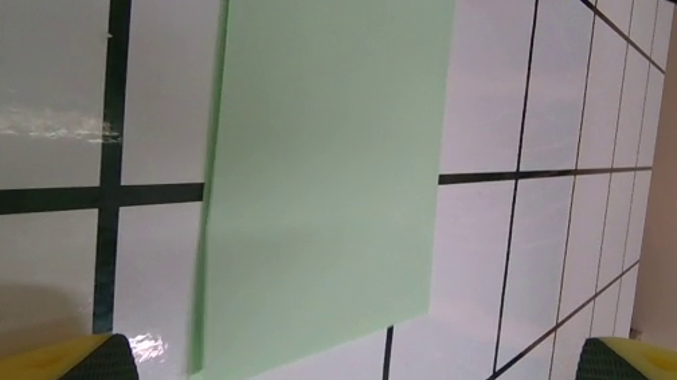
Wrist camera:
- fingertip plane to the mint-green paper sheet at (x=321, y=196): 0.055 m.
